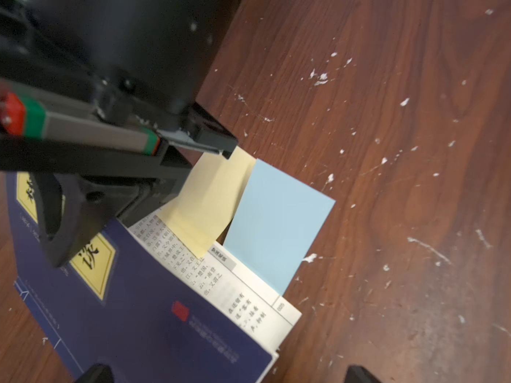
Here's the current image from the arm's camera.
**Question:** To reach the pale square sticky note near (198, 215), how far do I go left or right, up or down, forward or back? [cm]
**Answer:** The move is 2.4 cm to the left, 1.0 cm up and 11.2 cm forward.

**Question:** how much sideways and how much vertical for the gripper to target the light blue sticky note near (283, 210)
[cm]
**Answer:** That's 3.4 cm to the right and 2.7 cm up.

**Question:** Report the distance the light blue sticky note near (283, 210) lies ahead of the fingertips along the gripper's heading. [cm]
**Answer:** About 8.0 cm.

